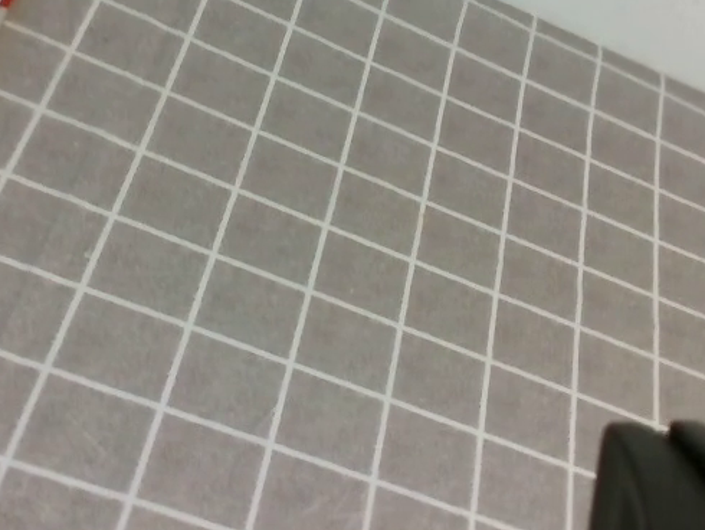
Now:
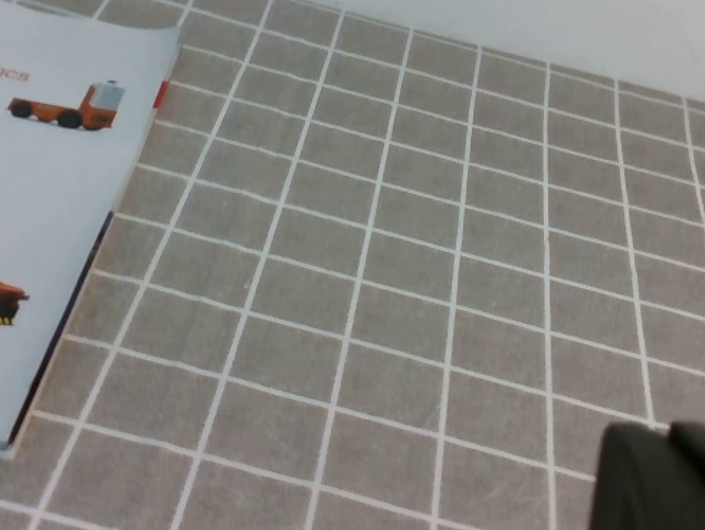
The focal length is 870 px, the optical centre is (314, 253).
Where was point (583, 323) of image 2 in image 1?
[438, 317]
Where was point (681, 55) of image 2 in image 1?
[606, 4]
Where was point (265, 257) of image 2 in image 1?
[113, 218]
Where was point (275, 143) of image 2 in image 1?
[145, 67]
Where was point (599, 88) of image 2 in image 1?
[514, 26]
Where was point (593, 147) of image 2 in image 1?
[493, 102]
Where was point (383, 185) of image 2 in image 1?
[261, 134]
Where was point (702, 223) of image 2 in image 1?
[582, 205]
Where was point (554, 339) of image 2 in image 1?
[407, 335]
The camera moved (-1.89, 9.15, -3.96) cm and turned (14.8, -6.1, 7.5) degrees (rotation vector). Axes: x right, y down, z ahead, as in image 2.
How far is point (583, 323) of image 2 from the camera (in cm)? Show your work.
Same point in image 1: (438, 317)
Lens distortion: small
Corrected for the turn = (438, 317) rotated by (-14.8, 6.1, -7.5) degrees = (567, 531)
Shift in y = 531 - 323 = 208 px
Pixels from centre = 531 - 253 = 278 px
Depth = (focal length · move down - pixels from centre · move ahead) / shift = (870 · 9.15 - 278 · (-3.96)) / 208 = (7960.5 - (-1100.88)) / 208 = 9061.38 / 208 = 43.6 cm
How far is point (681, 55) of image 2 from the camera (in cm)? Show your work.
Same point in image 1: (606, 4)
Lens distortion: small
Corrected for the turn = (606, 4) rotated by (-14.8, 6.1, -7.5) degrees = (677, 188)
Shift in y = 188 - 55 = 133 px
Pixels from centre = 188 - 253 = -65 px
Depth = (focal length · move down - pixels from centre · move ahead) / shift = (870 · 9.15 - (-65) · (-3.96)) / 133 = (7960.5 - 257.4) / 133 = 7703.1 / 133 = 57.9 cm
